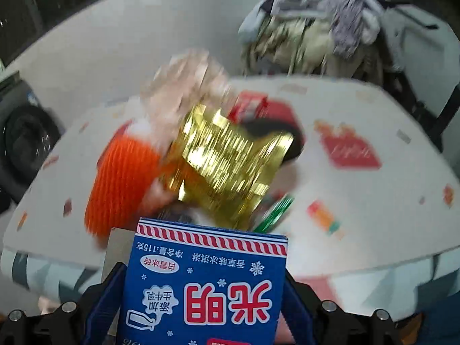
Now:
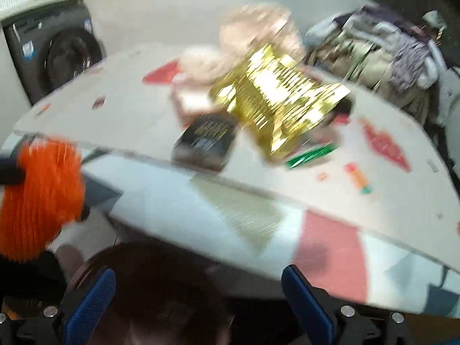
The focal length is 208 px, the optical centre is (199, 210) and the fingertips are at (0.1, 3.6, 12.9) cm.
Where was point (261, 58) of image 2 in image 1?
[193, 127]
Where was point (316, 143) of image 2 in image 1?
[272, 202]
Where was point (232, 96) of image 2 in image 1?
[178, 181]
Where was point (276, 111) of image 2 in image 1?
[223, 192]
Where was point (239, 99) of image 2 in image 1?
[186, 184]
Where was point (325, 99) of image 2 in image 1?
[269, 161]
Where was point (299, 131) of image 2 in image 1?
[248, 209]
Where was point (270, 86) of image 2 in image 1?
[210, 165]
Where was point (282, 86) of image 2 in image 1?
[222, 159]
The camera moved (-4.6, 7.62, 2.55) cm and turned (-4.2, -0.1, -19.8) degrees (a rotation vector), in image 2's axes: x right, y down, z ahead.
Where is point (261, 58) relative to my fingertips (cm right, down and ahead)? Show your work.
Match in image 1: (193, 127)
Lens distortion: too large to triangulate
Depth by eye ≈ 19.5 cm
Right of the camera ≈ 7.5 cm
Down from the camera ≈ -18.6 cm
Offset = (right, down, depth) - fingertips = (7.5, -18.6, 19.5) - (0.1, 3.6, 12.9) = (7.4, -22.2, 6.6) cm
Between the fingers? no
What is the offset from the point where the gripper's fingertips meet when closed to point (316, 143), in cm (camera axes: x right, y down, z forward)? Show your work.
Match in image 1: (272, 202)
Lens distortion: too large to triangulate
Depth by eye ≈ 19.4 cm
Right of the camera ≈ 12.8 cm
Down from the camera ≈ -7.4 cm
Offset = (right, down, depth) - fingertips = (12.8, -7.4, 19.4) - (0.1, 3.6, 12.9) = (12.7, -11.0, 6.5) cm
Between the fingers? no
